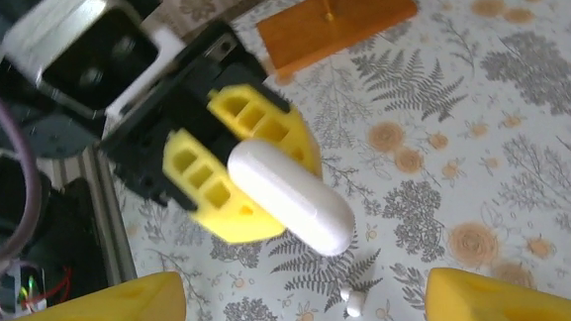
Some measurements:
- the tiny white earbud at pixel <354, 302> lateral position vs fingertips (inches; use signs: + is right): +2
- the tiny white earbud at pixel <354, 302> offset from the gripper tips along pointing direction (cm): 18
